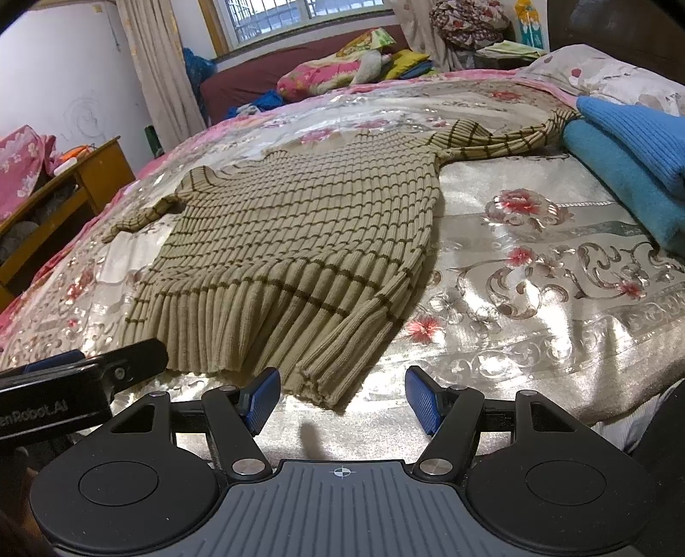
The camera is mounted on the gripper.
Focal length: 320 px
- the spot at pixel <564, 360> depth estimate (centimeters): 16.1
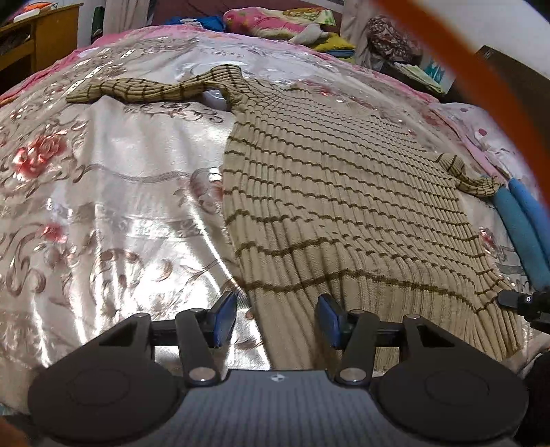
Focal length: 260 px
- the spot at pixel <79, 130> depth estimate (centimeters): 22.5
